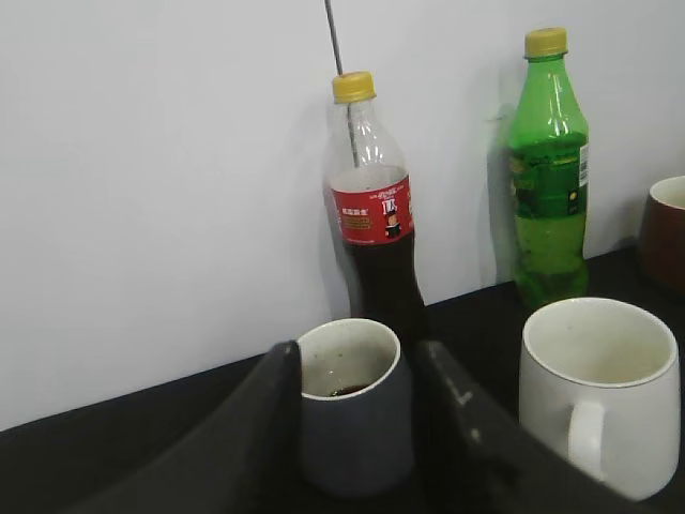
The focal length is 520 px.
(1) Of the gray cup @ column 353, row 427 and the spot at pixel column 470, row 301, which one is farther from the camera?
Solution: the spot at pixel column 470, row 301
(2) Who is nearer to the camera, the spot at pixel column 575, row 358 or the spot at pixel column 676, row 262?
Solution: the spot at pixel column 575, row 358
(3) Okay, the spot at pixel column 363, row 111 versus the spot at pixel column 86, row 367: which one's closer to the camera?
Solution: the spot at pixel column 363, row 111
(4) how far is the gray cup @ column 353, row 427 from the spot at pixel column 488, row 274 in real life
Solution: 10.2 inches
(5) What is the depth value of the spot at pixel column 664, row 250?
Solution: 17.3 inches
(6) Find out if the spot at pixel column 488, row 274 is farther than 30 inches from the camera
True or false?
Solution: false
(7) What's the straight distance from the spot at pixel column 664, row 250 over to the spot at pixel column 575, row 358?
Solution: 6.7 inches
